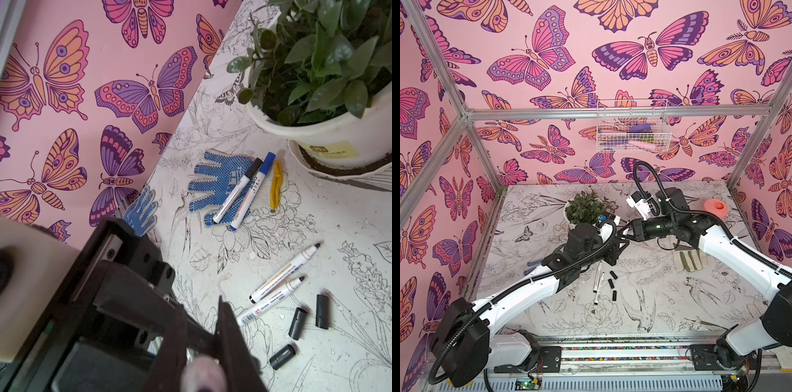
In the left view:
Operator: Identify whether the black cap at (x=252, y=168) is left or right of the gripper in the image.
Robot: Confirmed: right.
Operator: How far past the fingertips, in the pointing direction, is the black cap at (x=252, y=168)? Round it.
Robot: Still 11 inches.
